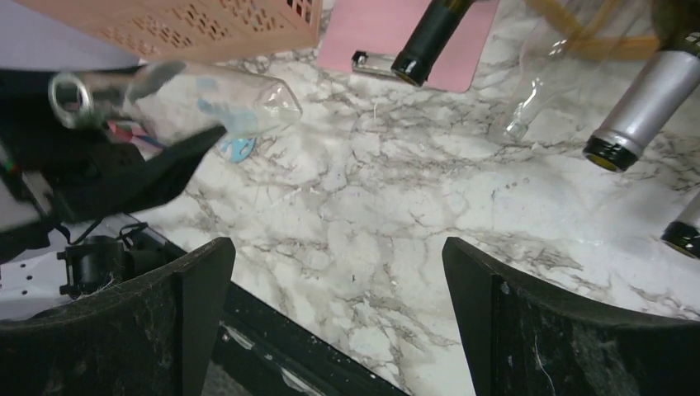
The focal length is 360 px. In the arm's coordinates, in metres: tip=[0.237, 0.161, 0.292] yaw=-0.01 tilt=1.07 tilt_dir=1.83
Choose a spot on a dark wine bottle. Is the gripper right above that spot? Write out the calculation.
Dark wine bottle: pixel (667, 82)
Spot straight below the gripper: (460, 247)
Gap right in the image ≈ 0.147 m
Gap up in the image ≈ 0.090 m
Image right, in the arm's axes = (cos(yaw), sin(yaw)) = (cos(-0.01), sin(-0.01)) = (1.000, -0.010)
Image up, in the arm's axes = (-sin(yaw), cos(yaw)) = (0.010, 1.000)
Move = gap right · image right + gap up · image up = 0.147 · (1.000, -0.010) + 0.090 · (0.010, 1.000) = (0.148, 0.089) m
Goal = tip + move = (0.237, 0.161) + (0.148, 0.089) = (0.385, 0.250) m
Length of the move = √(0.148² + 0.089²) = 0.173 m
Lined up (within 0.02 m)? 0.173 ≥ 0.02, so no
